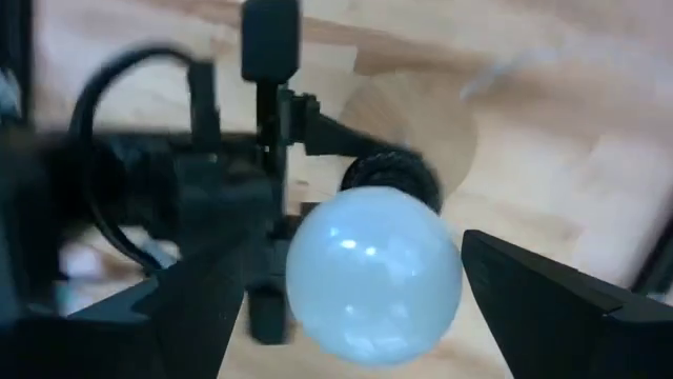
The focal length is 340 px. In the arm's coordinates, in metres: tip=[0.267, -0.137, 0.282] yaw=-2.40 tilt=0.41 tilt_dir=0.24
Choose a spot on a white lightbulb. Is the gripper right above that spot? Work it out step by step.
White lightbulb: at (374, 275)
Spot straight below the gripper: (367, 246)
Offset right in the image ≈ 0.006 m
Offset up in the image ≈ -0.003 m
Image right, in the arm's axes = (cos(yaw), sin(yaw)) = (cos(-2.40), sin(-2.40)) = (-0.737, -0.675)
Image up, in the arm's axes = (-sin(yaw), cos(yaw)) = (0.675, -0.737)
Move = offset right × image right + offset up × image up = 0.006 × (-0.737, -0.675) + (-0.003) × (0.675, -0.737) = (-0.006, -0.002) m
New position = tip + move = (0.267, -0.137) + (-0.006, -0.002) = (0.261, -0.139) m
Distance to move = √((-0.006)² + (-0.002)²) = 0.006 m
Lined up (within 0.02 m)? 0.006 < 0.02, so yes
